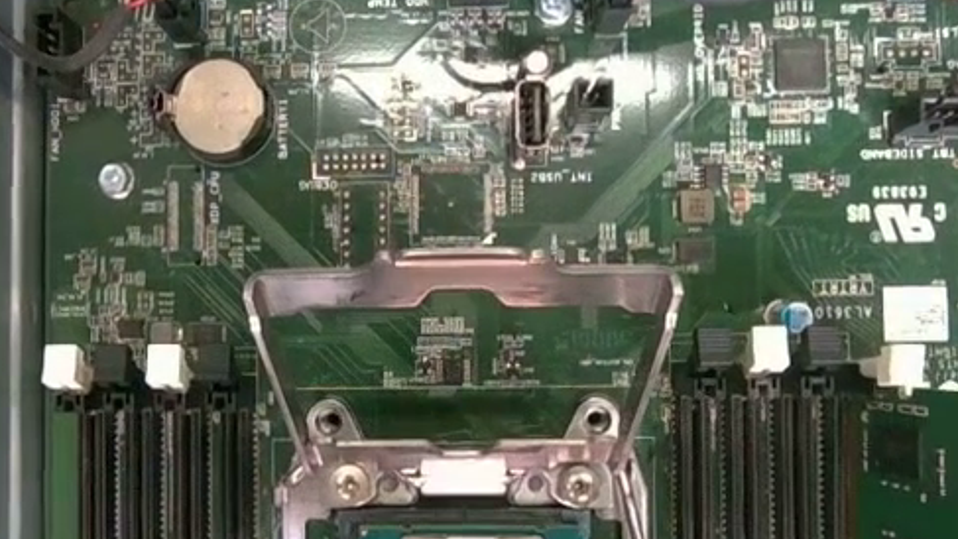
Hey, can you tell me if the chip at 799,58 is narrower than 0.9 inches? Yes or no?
yes

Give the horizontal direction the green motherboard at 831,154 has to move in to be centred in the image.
left

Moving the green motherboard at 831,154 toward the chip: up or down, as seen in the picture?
up

